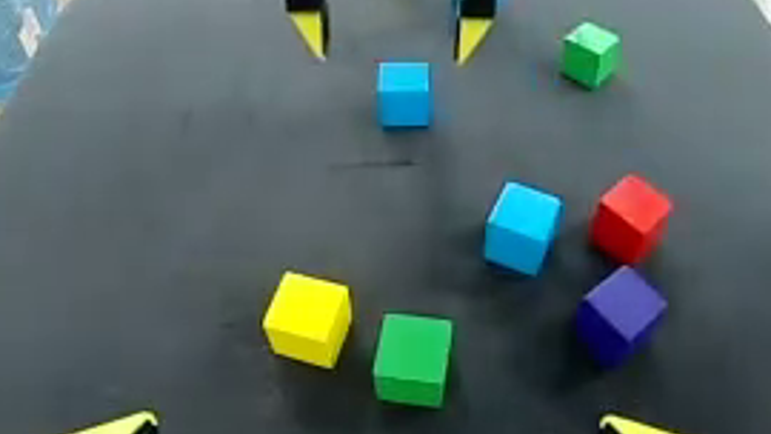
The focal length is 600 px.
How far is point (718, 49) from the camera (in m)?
0.42
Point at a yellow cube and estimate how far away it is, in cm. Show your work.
Location: (306, 321)
Edges: (269, 308), (346, 330)
Size in pixels = √((346 − 269)² + (330 − 308)²) = 80 px
True size ≈ 3.6 cm
Distance = focal length × true size ÷ size in pixels = 600 × 3.6 ÷ 80 = 27.0 cm
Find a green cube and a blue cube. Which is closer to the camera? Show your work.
Green cube: pixel (415, 344), depth ≈ 25.0 cm
Blue cube: pixel (523, 224), depth ≈ 28.7 cm
Compare the depths: 25.0 < 28.7
Answer: green cube
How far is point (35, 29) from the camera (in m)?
1.76
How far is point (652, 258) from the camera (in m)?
0.30
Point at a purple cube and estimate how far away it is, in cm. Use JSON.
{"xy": [618, 315], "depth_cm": 25.0}
